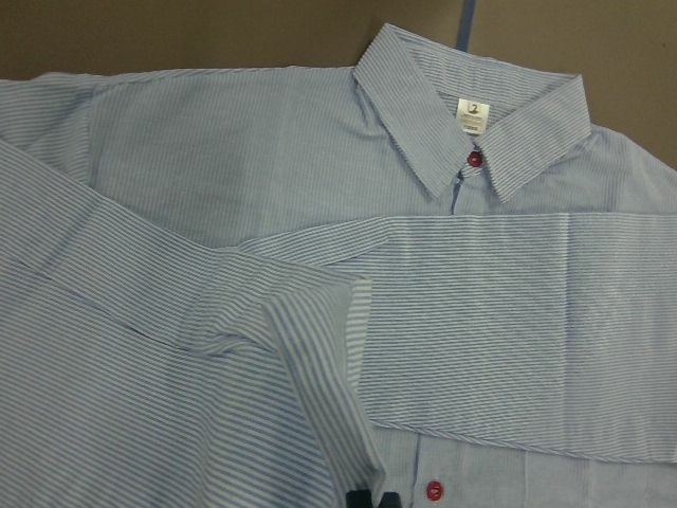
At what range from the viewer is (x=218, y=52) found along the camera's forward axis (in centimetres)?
33.3

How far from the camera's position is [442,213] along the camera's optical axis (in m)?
0.36

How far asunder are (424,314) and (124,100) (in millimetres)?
246

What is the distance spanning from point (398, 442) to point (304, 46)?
0.935 feet

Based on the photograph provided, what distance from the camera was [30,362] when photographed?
0.29m

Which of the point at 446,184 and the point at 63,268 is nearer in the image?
the point at 63,268

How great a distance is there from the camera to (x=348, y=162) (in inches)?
13.67

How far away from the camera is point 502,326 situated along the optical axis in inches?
14.43

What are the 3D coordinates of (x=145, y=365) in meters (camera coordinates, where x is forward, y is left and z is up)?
(0.306, 0.120, -0.068)

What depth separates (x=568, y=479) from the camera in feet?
1.18

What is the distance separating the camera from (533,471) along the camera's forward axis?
355 mm

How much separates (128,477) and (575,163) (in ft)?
1.28

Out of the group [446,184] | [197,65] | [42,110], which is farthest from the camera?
[446,184]

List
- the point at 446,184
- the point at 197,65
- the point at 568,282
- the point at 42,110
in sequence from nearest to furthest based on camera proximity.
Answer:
1. the point at 42,110
2. the point at 197,65
3. the point at 446,184
4. the point at 568,282

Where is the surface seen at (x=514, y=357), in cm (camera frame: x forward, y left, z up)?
(36.6, -13.1, -7.5)

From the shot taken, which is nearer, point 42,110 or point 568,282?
point 42,110

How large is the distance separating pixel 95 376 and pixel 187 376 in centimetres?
5.3

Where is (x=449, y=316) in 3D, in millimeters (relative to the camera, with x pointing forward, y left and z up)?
(355, -79, -43)

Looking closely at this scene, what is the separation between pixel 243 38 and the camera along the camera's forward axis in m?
0.34

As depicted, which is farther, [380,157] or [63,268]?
[380,157]

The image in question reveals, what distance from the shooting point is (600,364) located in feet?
1.24

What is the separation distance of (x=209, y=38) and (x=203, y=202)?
11.2cm

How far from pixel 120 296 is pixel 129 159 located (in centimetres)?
8.7
